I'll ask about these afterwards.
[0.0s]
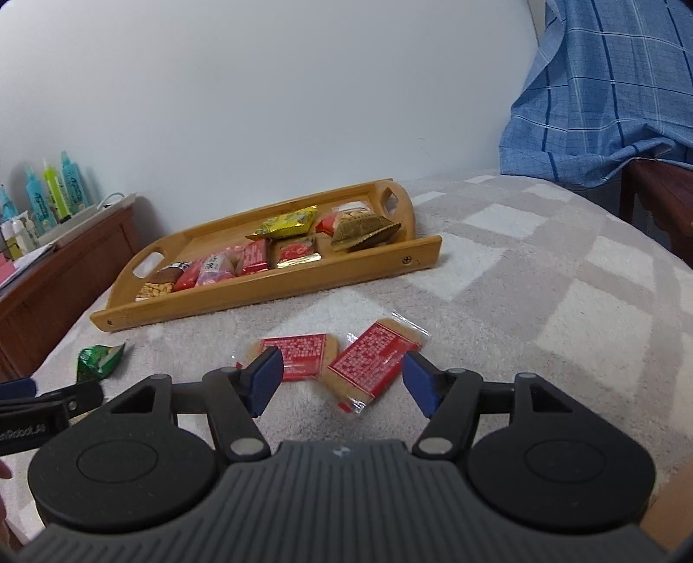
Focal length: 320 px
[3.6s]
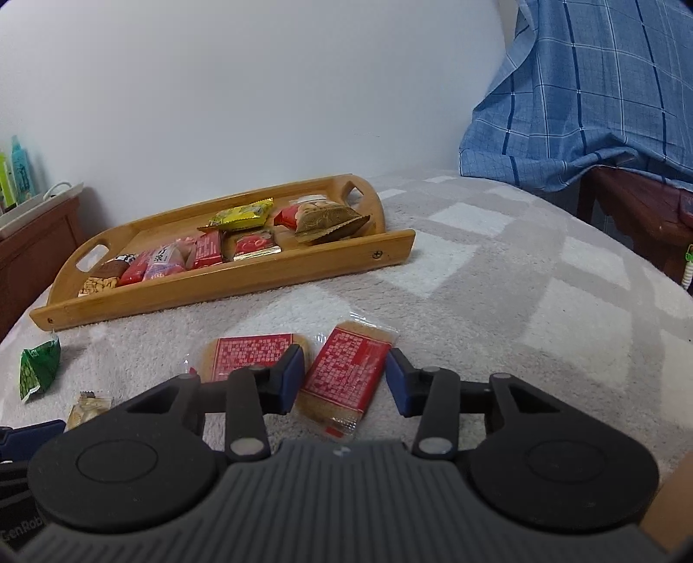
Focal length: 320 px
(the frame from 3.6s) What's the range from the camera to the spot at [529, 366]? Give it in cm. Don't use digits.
fifteen centimetres
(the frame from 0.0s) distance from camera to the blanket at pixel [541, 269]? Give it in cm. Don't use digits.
twenty-three centimetres
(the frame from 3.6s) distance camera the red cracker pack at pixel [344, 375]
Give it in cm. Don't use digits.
fourteen centimetres
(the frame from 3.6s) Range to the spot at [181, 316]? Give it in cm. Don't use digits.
twenty-three centimetres
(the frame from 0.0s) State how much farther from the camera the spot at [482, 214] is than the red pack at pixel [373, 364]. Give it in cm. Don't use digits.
seventeen centimetres
